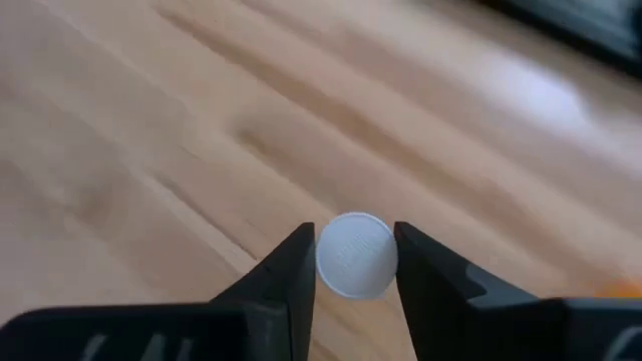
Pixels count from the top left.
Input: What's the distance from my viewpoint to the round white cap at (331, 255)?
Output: Somewhere near 95 millimeters.
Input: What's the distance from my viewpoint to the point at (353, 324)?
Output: Somewhere near 163 millimeters.
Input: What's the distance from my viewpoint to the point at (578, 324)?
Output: Somewhere near 36 millimeters.
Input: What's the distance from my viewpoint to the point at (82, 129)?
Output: Somewhere near 203 millimeters.
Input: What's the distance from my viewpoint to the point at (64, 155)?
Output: Somewhere near 197 millimeters.
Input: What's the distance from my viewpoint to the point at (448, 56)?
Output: Somewhere near 222 millimeters.
